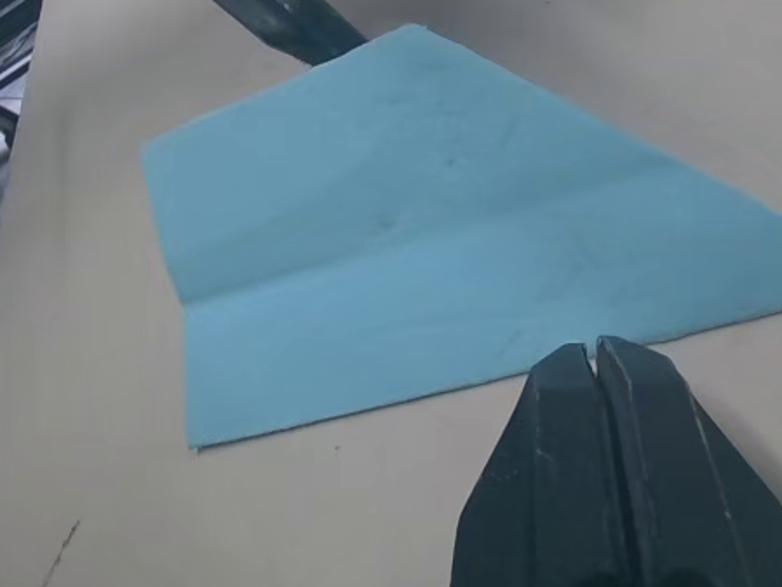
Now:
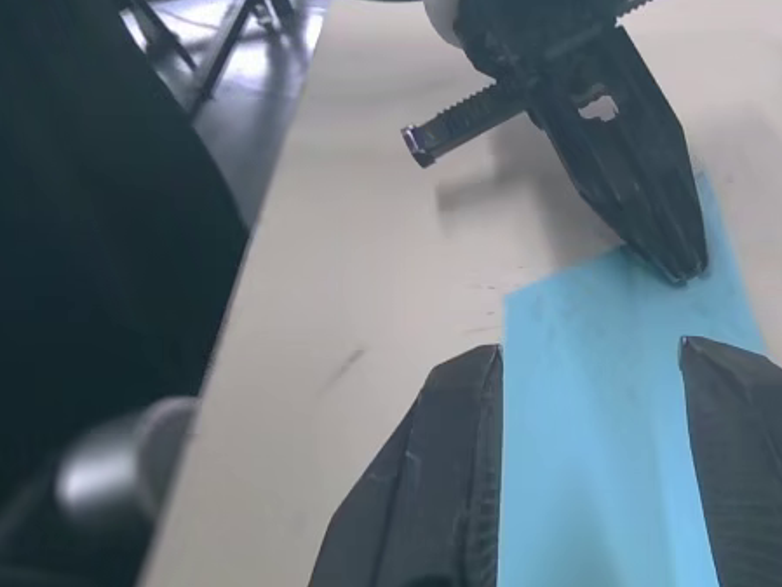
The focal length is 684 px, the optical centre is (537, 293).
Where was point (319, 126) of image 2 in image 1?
[32, 228]
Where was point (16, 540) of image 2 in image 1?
out of view
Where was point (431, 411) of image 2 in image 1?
on the gripper
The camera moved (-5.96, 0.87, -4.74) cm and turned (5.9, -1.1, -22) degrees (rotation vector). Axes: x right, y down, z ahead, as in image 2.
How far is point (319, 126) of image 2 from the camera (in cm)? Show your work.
Same point in image 1: (32, 228)
Lens distortion: too large to triangulate
Estimated depth ≈ 28.1 cm
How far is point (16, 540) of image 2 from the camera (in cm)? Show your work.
Same point in image 1: out of view, so can't triangulate
Estimated depth ≈ 25.3 cm
